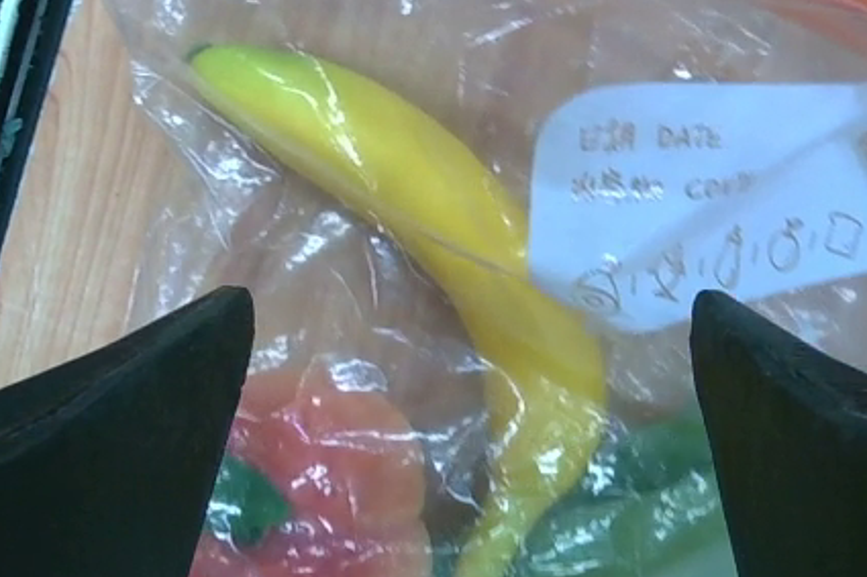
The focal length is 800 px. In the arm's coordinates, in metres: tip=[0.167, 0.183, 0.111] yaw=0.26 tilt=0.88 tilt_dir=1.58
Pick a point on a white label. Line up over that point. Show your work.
White label: pixel (723, 202)
Where the gripper would land: (388, 265)
Gap right in the picture ≈ 0.055 m
Gap up in the picture ≈ 0.021 m
Picture right, in the arm's axes = (cos(yaw), sin(yaw)) = (cos(0.26), sin(0.26)) = (0.966, 0.257)
Picture up, in the arm's axes = (-sin(yaw), cos(yaw)) = (-0.257, 0.966)
Move = gap right × picture right + gap up × picture up = 0.055 × (0.966, 0.257) + 0.021 × (-0.257, 0.966) = (0.048, 0.034) m
Target = tip + move = (0.167, 0.183) + (0.048, 0.034) = (0.215, 0.217) m
Length of the move = √(0.048² + 0.034²) = 0.059 m
Lined up before the move (within 0.02 m)? 0.059 ≥ 0.02, so no
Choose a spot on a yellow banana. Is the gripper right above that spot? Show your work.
Yellow banana: pixel (409, 192)
Where the gripper would land: (388, 265)
Gap right in the picture ≈ 0.000 m
Gap up in the picture ≈ 0.022 m
Picture right, in the arm's axes = (cos(yaw), sin(yaw)) = (cos(0.26), sin(0.26)) = (0.966, 0.257)
Picture up, in the arm's axes = (-sin(yaw), cos(yaw)) = (-0.257, 0.966)
Move = gap right × picture right + gap up × picture up = 0.000 × (0.966, 0.257) + 0.022 × (-0.257, 0.966) = (-0.006, 0.021) m
Target = tip + move = (0.167, 0.183) + (-0.006, 0.021) = (0.161, 0.204) m
Length of the move = √((-0.006)² + 0.021²) = 0.022 m
Lined up (within 0.02 m)? 0.022 ≥ 0.02, so no
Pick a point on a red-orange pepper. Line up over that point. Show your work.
Red-orange pepper: pixel (294, 559)
Where the gripper would land: (388, 265)
Gap right in the picture ≈ -0.031 m
Gap up in the picture ≈ -0.059 m
Picture right, in the arm's axes = (cos(yaw), sin(yaw)) = (cos(0.26), sin(0.26)) = (0.966, 0.257)
Picture up, in the arm's axes = (-sin(yaw), cos(yaw)) = (-0.257, 0.966)
Move = gap right × picture right + gap up × picture up = -0.031 × (0.966, 0.257) + (-0.059) × (-0.257, 0.966) = (-0.015, -0.065) m
Target = tip + move = (0.167, 0.183) + (-0.015, -0.065) = (0.152, 0.118) m
Length of the move = √((-0.015)² + (-0.065)²) = 0.067 m
Lined up before the move (within 0.02 m)? 0.067 ≥ 0.02, so no
